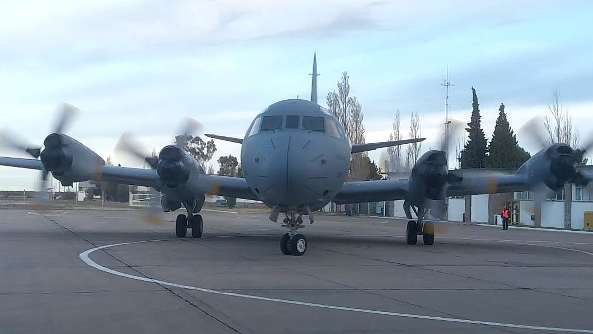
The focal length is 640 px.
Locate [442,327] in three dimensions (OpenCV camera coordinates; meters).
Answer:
(1.57, 1.73, 6.89)

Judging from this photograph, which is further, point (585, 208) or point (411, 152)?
point (411, 152)

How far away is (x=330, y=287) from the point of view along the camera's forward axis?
9.75 m

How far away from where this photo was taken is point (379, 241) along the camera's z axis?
2161cm

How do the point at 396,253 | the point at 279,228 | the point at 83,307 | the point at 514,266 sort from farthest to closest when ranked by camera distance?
the point at 279,228 → the point at 396,253 → the point at 514,266 → the point at 83,307

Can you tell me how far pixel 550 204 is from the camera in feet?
137

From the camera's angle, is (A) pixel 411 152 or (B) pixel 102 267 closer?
(B) pixel 102 267

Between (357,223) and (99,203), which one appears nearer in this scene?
(357,223)

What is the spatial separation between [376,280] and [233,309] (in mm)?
3662

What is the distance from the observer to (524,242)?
2333 cm

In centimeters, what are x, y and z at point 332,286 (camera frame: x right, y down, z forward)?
(56, 184, 985)

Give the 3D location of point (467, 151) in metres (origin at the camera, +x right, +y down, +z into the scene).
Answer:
(19.23, -1.79, 71.81)

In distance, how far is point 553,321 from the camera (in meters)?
7.32

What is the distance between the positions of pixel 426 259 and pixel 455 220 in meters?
39.6

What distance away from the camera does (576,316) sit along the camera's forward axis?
25.2ft

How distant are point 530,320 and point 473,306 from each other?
97cm

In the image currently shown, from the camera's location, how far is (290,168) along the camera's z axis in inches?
547

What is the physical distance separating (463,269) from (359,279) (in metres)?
3.02

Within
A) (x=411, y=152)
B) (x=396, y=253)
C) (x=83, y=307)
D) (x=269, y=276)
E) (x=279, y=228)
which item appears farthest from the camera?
(x=411, y=152)

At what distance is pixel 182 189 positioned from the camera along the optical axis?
60.8 feet

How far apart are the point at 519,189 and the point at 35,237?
14.8 m

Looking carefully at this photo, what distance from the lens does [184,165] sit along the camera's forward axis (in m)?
18.0

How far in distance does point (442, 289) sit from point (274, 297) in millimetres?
2768
